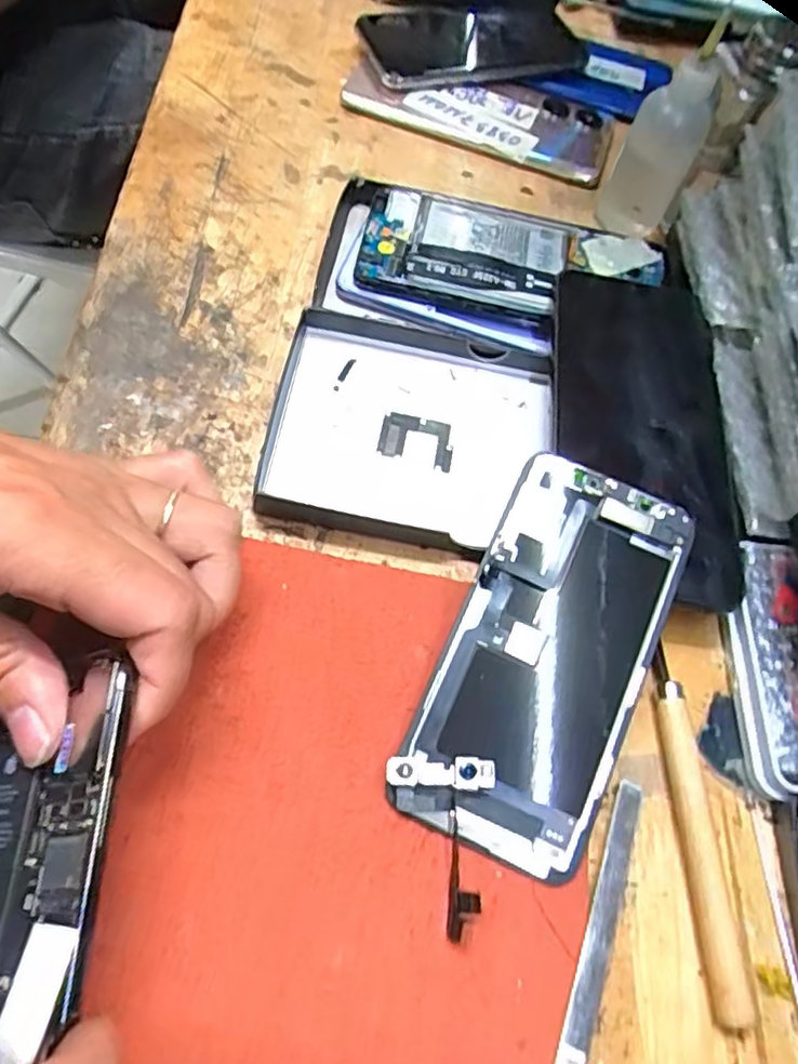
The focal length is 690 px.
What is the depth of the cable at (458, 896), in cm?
21.9
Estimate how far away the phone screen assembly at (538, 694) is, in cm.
24.3
